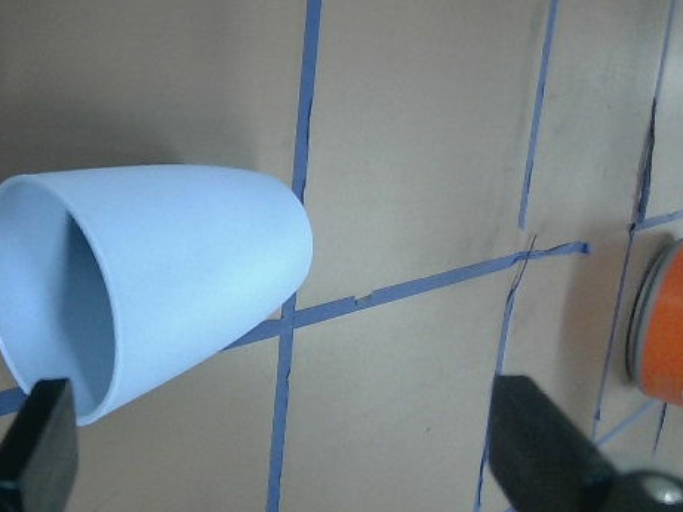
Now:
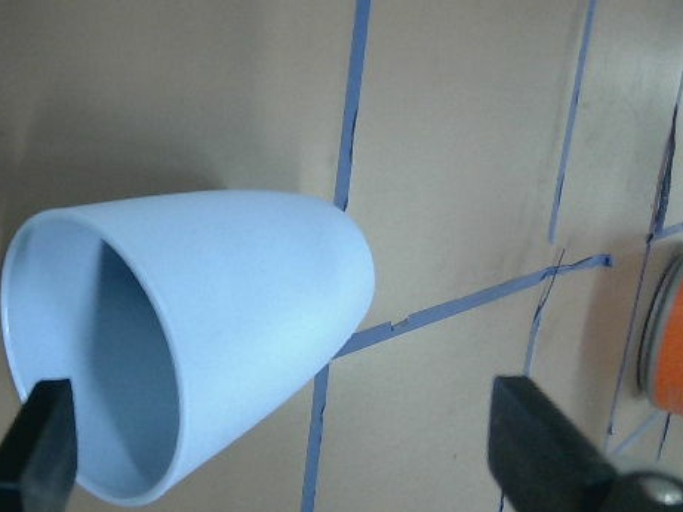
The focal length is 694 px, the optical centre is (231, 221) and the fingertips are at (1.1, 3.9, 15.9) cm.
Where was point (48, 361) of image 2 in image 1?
[22, 313]
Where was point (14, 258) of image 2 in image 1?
out of view
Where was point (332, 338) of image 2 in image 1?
[267, 303]
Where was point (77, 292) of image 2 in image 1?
[47, 250]
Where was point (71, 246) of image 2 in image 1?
[40, 210]
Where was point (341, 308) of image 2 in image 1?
[280, 277]
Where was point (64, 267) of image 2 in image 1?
[35, 227]
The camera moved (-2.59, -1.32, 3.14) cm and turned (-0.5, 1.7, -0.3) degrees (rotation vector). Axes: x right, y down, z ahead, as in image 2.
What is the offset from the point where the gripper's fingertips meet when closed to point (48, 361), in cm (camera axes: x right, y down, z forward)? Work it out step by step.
In image 1: (22, 313)
Lens distortion: small
Without the rotation = (22, 313) rotated by (0.5, -1.7, 0.3) degrees = (-1, 307)
Parallax in y = 307 - 361 = -54 px
Pixels from centre = 307 - 221 = 86 px
Depth = (focal length · move down - pixels from centre · move ahead) / parallax = (694 · (-1.32) - 86 · 3.14) / (-54) = (-916.08 - 270.04) / (-54) = -1186.12 / (-54) = 22.0 cm
Right of the camera = (x - centre x) · depth / focal length = (48 - 231) · 22.0 / 694 = -5.8 cm
Down from the camera = (y - centre y) · depth / focal length = (361 - 221) · 22.0 / 694 = 4.4 cm
From the fingertips = (right, down, depth) - fingertips = (-5.8, 4.4, 22.0) - (1.1, 3.9, 15.9) = (-6.9, 0.5, 6.1) cm
Would closing now pinch that exact spot? no
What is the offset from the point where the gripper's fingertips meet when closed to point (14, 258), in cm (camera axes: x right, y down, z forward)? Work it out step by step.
In image 1: out of view, so can't triangulate
Estimated depth ≈ 20.0 cm
Right of the camera = (x - centre x) · depth / focal length = (14 - 231) · 20.0 / 694 = -6.3 cm
Down from the camera = (y - centre y) · depth / focal length = (258 - 221) · 20.0 / 694 = 1.1 cm
From the fingertips = (right, down, depth) - fingertips = (-6.3, 1.1, 20.0) - (1.1, 3.9, 15.9) = (-7.4, -2.8, 4.1) cm
Would closing now pinch that exact spot? no
